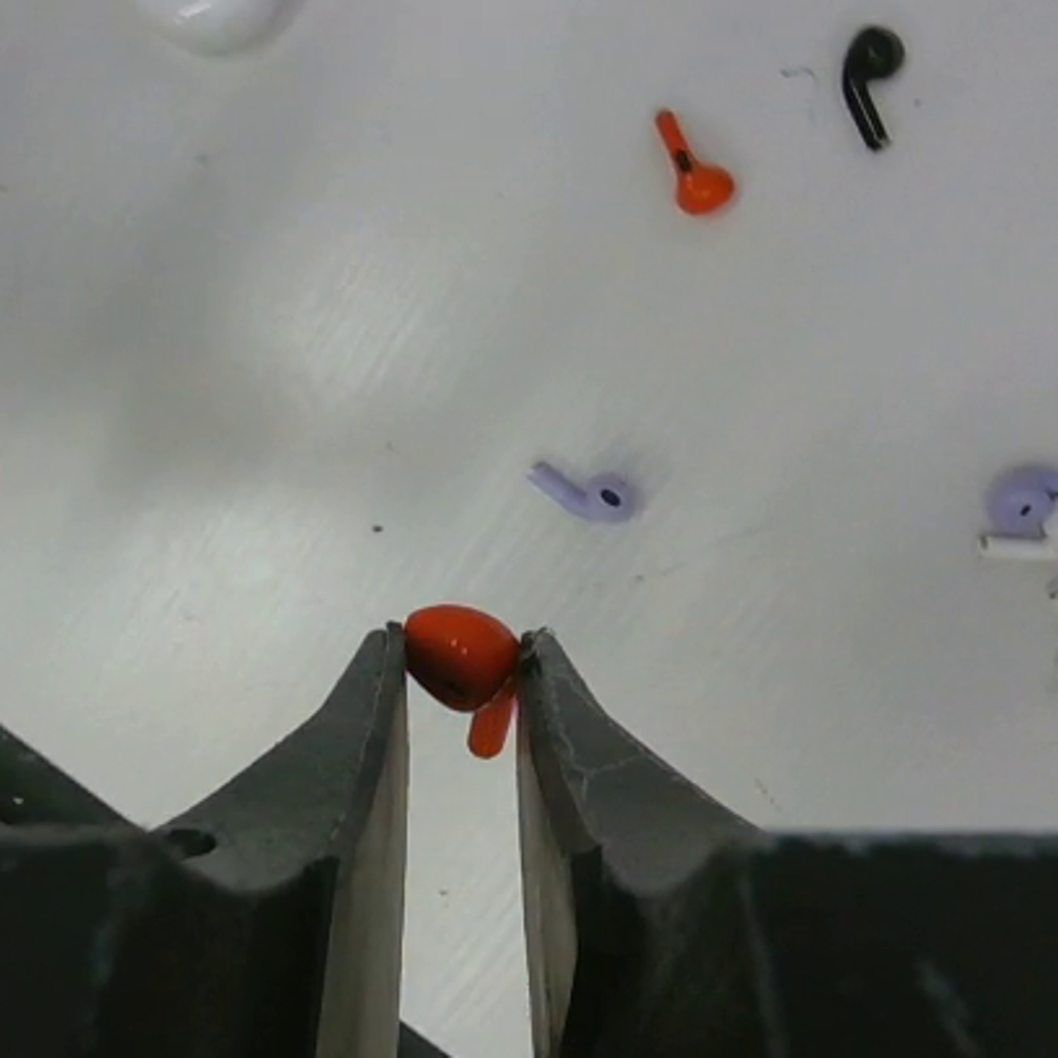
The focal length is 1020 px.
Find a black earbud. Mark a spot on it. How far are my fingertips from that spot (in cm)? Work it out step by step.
Where the fingertips would meet: pixel (467, 652), depth ≈ 14.9 cm
Black earbud: pixel (875, 55), depth ≈ 27.7 cm
Ahead = object depth - fingertip depth = 27.7 - 14.9 = 12.8 cm
Right of the fingertips ≈ 11.1 cm
Down from the fingertips ≈ -15.0 cm
Total distance = √(ahead² + right² + down²) = √(12.8² + 11.1² + (-15.0)²) = 22.6 cm
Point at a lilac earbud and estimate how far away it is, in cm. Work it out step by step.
Location: (610, 501)
Opposite edges: (538, 486), (635, 503)
Span in pixels = √((635 - 538)² + (503 - 486)²) = 98 px
Real span ≈ 2.9 cm
Distance from the camera = focal length × real span / span in pixels = 1020 × 2.9 / 98 = 30.2 cm
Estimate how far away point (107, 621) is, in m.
0.33
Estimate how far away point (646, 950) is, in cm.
4.7
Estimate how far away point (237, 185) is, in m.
0.31
